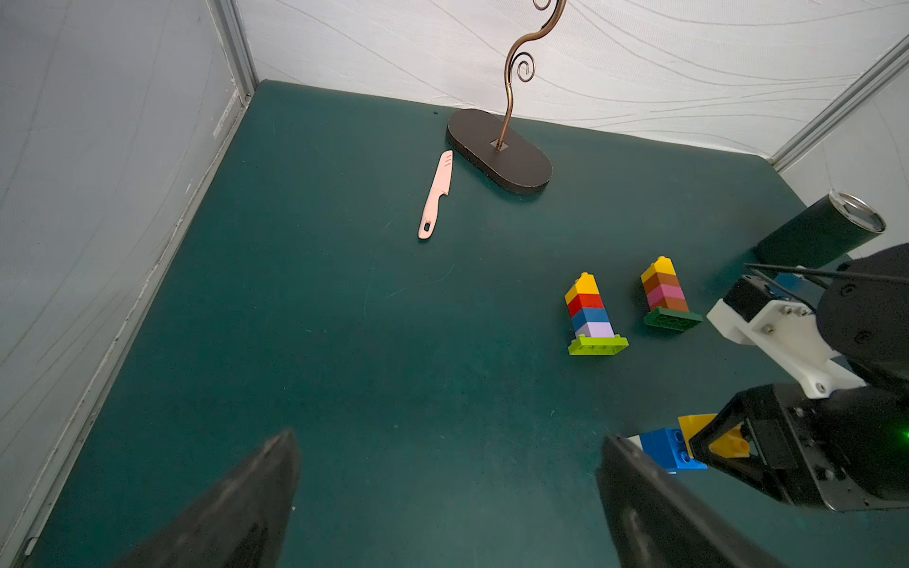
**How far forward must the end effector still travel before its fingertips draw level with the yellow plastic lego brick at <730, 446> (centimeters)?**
Approx. 11.0 centimetres.

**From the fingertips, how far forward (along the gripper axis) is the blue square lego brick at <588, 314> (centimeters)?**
27.2 centimetres from the fingertips.

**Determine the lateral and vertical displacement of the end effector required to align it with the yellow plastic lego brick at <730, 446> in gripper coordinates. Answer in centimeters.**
It's 23.0 centimetres to the right and 14.6 centimetres down in the gripper's frame.

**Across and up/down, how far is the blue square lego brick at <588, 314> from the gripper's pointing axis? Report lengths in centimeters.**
The alignment correction needed for the blue square lego brick at <588, 314> in the gripper's frame is 17.4 centimetres to the right and 13.2 centimetres down.

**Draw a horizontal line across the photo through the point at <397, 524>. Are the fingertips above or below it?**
In the photo, the fingertips are above the point at <397, 524>.

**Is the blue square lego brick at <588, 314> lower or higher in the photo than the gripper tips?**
In the photo, the blue square lego brick at <588, 314> appears higher than the gripper tips.

